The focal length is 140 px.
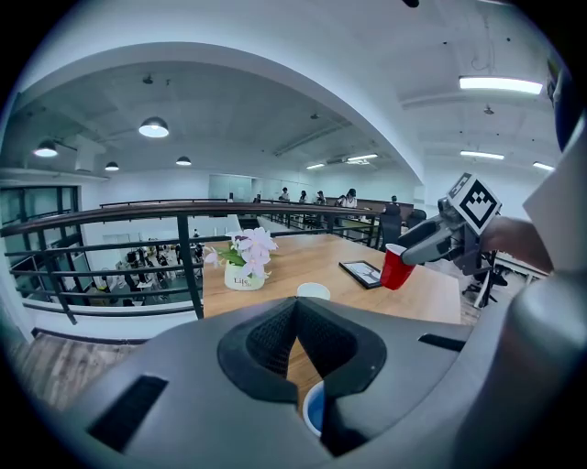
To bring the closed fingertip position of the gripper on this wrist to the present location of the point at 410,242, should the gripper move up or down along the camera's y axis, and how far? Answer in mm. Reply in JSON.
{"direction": "up", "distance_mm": 32}

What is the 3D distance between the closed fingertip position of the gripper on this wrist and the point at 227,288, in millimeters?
359

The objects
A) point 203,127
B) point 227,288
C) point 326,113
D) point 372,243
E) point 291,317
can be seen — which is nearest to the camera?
point 291,317

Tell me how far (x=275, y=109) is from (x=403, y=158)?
10.685 ft

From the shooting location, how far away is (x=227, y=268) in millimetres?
373

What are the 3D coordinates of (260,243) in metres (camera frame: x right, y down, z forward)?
(-0.083, 0.026, 0.327)

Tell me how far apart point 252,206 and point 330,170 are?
622.8 centimetres

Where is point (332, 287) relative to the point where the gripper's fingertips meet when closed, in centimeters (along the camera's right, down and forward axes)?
(12.1, 13.4, 33.3)

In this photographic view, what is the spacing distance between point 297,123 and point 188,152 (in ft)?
13.34

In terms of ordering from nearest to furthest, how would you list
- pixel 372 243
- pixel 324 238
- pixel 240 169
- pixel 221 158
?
pixel 324 238 < pixel 372 243 < pixel 221 158 < pixel 240 169

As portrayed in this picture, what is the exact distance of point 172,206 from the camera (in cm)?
65.5

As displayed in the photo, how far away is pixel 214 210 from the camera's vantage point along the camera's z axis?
0.79 metres

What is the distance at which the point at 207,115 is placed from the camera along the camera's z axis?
2717 millimetres

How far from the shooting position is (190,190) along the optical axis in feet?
15.37

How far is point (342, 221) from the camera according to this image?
3072 millimetres

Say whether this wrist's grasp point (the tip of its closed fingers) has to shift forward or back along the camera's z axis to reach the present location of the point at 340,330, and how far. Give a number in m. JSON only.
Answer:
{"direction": "back", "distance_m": 0.047}

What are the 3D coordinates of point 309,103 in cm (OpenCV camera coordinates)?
(35.9, -306.4, 257.6)

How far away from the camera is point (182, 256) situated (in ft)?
2.42

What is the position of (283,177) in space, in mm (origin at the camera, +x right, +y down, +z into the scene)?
(-487, -2547, 6104)

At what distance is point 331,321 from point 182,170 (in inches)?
258.71

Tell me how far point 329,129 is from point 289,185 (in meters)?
3.01

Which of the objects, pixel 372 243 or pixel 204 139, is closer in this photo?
pixel 372 243

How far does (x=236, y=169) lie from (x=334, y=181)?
172.43 inches

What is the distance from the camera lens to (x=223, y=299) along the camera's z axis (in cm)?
32.6

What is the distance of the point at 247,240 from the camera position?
317mm

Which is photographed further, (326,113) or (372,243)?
(326,113)

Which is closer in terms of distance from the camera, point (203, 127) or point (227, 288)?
point (227, 288)
